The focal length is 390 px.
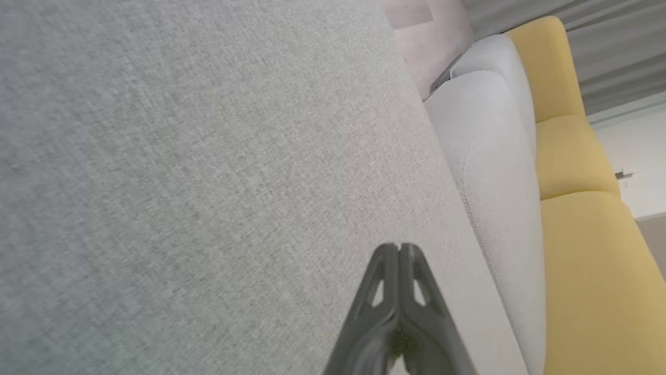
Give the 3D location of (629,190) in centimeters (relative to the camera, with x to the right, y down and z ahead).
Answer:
(157.2, 0.5, 184.8)

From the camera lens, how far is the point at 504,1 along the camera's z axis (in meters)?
3.20

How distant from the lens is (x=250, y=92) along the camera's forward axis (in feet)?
0.65

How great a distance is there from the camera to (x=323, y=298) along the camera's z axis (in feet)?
0.63

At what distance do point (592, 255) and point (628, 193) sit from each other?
104.9cm

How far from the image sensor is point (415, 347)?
2.72 inches

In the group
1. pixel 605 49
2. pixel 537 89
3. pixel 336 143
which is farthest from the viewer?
pixel 605 49

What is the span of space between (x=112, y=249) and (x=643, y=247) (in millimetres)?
1443

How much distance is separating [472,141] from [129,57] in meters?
0.70

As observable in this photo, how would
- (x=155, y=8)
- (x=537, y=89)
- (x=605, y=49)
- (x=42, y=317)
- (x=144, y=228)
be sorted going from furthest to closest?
(x=605, y=49)
(x=537, y=89)
(x=155, y=8)
(x=144, y=228)
(x=42, y=317)

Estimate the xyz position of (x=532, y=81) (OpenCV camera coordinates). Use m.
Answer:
(1.343, -0.724, 2.525)

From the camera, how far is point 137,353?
0.423ft

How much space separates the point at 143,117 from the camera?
15.2cm

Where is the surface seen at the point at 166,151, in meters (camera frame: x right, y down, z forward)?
(-0.060, -0.013, 0.155)

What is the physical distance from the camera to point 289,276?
18.2 cm

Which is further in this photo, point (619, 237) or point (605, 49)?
point (605, 49)

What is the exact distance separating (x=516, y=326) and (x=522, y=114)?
129.5 cm

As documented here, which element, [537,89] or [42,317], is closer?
[42,317]

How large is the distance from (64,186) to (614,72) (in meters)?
3.89

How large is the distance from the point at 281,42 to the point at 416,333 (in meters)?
0.20

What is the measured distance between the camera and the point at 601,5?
2881mm

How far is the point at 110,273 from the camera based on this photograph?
0.13 m

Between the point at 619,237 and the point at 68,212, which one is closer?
the point at 68,212
